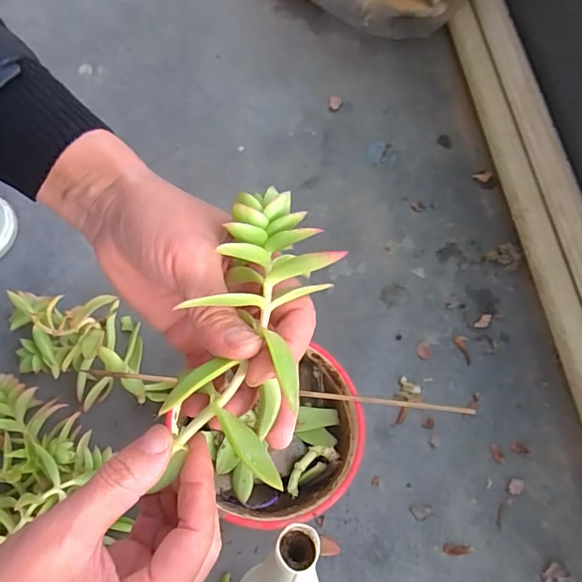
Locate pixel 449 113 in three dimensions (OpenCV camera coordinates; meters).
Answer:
(0.169, -0.188, 0.580)

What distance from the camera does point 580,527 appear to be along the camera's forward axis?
0.402 meters

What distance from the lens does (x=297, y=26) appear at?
2.051 ft

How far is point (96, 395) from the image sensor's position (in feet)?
1.274

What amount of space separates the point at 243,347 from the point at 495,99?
1.575 feet

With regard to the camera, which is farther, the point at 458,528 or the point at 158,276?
the point at 458,528

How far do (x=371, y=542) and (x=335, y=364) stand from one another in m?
0.154

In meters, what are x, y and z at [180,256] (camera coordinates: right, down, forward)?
(-0.047, -0.013, 0.204)

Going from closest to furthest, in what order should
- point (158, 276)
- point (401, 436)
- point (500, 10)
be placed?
point (158, 276)
point (401, 436)
point (500, 10)

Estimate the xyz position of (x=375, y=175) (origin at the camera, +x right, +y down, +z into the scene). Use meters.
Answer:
(0.085, -0.115, 0.537)

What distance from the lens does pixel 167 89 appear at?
0.555 metres

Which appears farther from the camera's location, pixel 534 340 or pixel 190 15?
pixel 190 15

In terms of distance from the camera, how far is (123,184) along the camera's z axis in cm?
22.7

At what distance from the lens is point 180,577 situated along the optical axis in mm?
173

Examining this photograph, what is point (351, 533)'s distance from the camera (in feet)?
1.256

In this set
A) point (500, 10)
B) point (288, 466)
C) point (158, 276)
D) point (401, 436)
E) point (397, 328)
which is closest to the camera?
point (158, 276)

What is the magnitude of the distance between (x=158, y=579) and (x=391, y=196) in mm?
438

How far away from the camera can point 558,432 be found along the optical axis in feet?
1.430

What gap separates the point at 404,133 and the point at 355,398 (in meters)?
0.328

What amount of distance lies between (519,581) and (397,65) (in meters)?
0.535

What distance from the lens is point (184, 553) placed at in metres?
0.178

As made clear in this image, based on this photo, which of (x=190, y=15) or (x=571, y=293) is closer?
(x=571, y=293)

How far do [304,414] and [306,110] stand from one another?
34.8 cm
